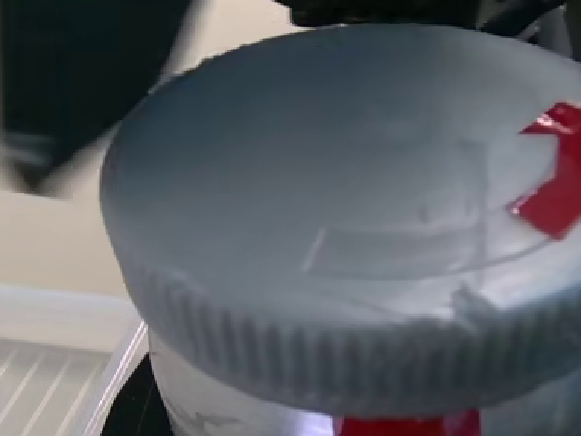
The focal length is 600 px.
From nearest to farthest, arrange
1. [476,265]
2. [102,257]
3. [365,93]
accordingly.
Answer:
[476,265] < [365,93] < [102,257]

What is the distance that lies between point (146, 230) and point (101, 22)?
2.5 cm

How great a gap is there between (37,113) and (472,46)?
5.3cm

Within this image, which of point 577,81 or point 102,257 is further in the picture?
point 102,257

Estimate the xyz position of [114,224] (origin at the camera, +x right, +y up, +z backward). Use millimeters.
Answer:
(-18, -1, -64)

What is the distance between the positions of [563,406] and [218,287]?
0.039 m

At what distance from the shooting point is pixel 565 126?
0.214ft

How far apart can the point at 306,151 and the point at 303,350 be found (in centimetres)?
2.3

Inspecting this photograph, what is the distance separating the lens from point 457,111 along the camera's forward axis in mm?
69

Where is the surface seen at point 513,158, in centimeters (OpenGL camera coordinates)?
(2.3, 0.6, -6.2)

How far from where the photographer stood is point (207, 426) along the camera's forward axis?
0.223 ft

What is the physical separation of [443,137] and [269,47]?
29mm

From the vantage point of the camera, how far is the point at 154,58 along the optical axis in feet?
0.244

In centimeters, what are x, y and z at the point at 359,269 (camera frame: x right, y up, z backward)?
(0.6, -0.5, -5.4)

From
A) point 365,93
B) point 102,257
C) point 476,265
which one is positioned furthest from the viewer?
point 102,257

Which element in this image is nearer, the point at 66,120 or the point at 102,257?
the point at 66,120

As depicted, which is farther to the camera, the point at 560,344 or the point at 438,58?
the point at 438,58

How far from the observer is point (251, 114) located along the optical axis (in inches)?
2.80

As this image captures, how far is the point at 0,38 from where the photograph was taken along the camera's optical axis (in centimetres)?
6.5

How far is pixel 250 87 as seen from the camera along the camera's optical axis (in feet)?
0.246

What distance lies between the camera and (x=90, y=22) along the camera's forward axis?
68 millimetres

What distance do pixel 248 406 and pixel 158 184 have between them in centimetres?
2.5

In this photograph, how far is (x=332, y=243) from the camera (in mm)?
56
